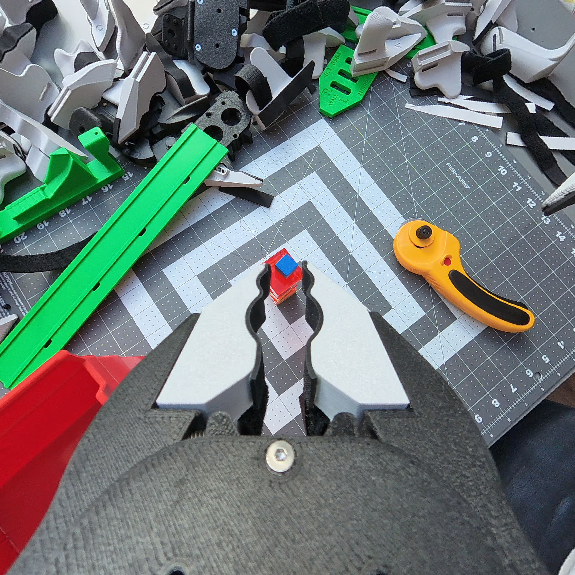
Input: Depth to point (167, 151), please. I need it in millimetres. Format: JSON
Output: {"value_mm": 255}
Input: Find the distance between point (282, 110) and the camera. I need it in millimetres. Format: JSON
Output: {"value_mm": 270}
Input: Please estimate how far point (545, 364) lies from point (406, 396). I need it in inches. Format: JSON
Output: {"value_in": 12.6}
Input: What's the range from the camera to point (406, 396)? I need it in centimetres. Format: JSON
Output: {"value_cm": 6.5}
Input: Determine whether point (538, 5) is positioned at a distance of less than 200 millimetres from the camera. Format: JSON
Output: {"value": false}
